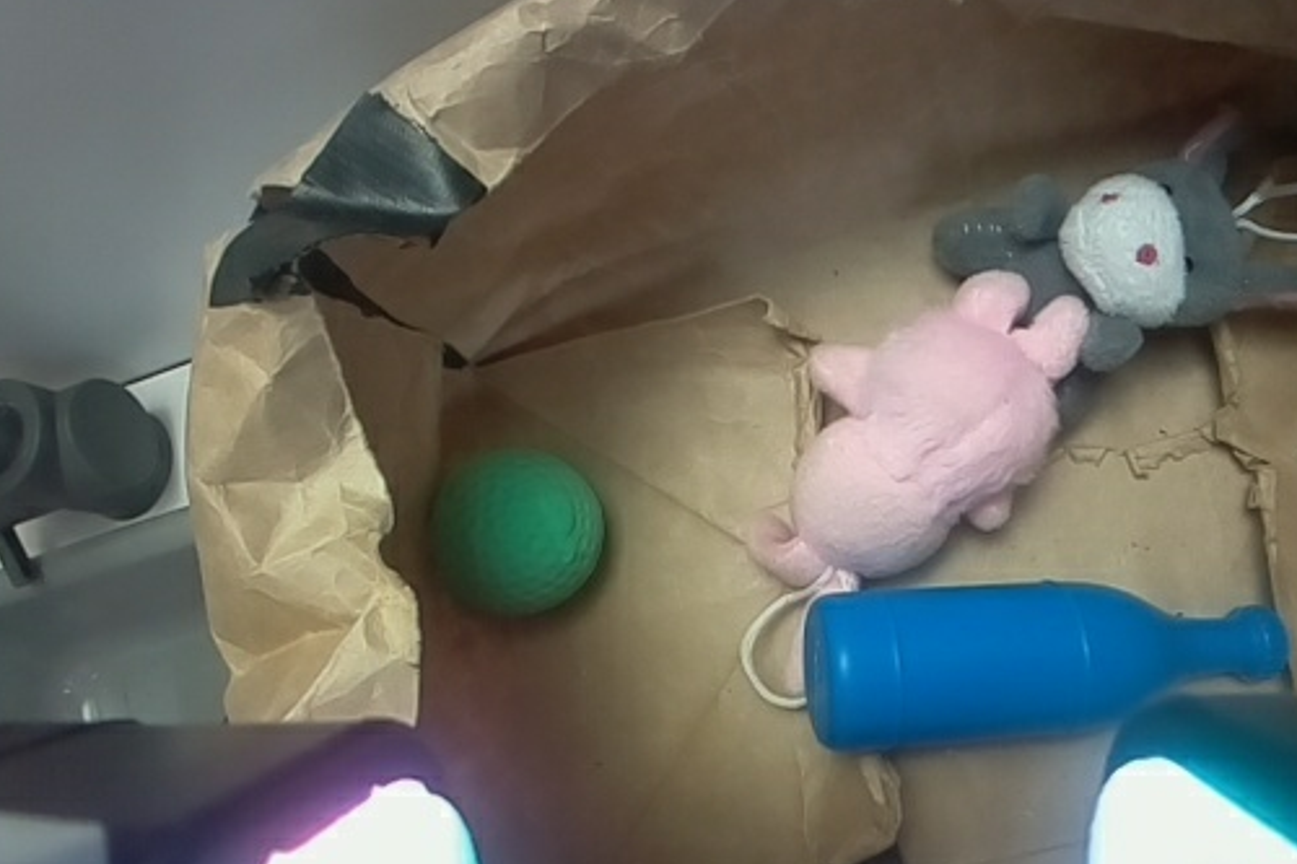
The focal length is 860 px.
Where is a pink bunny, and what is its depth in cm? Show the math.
Location: (953, 424)
Endpoints: (870, 576), (973, 279)
Span in the image = √((973 - 870)² + (576 - 279)²) = 314 px
Physical span ≈ 7.1 cm
Distance from the camera = focal length · physical span / span in the image = 860 · 7.1 / 314 = 19.4 cm
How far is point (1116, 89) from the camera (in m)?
0.197
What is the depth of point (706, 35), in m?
0.151
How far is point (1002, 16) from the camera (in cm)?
17.0
